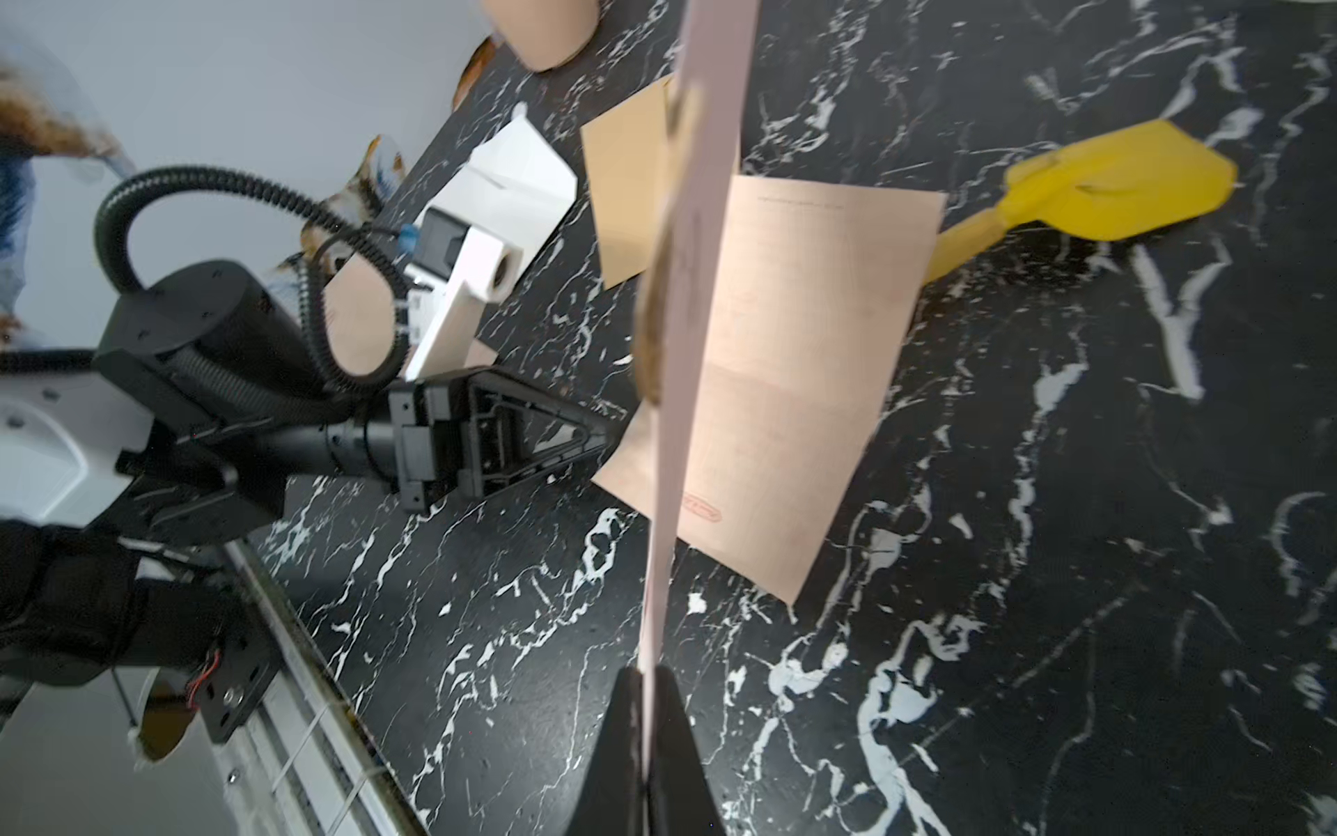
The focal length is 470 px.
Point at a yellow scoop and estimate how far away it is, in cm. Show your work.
Position in the image: (1139, 178)
Endpoints: (1058, 149), (1084, 238)
Apparent size = sqrt((1084 - 1058)**2 + (238 - 149)**2) = 93 px
True size ~ 4.8 cm
Distance from the camera = focal length * true size / apparent size = 470 * 4.8 / 93 = 24.3 cm
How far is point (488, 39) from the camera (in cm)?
71.2
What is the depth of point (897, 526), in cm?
23.1
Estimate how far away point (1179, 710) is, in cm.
17.1
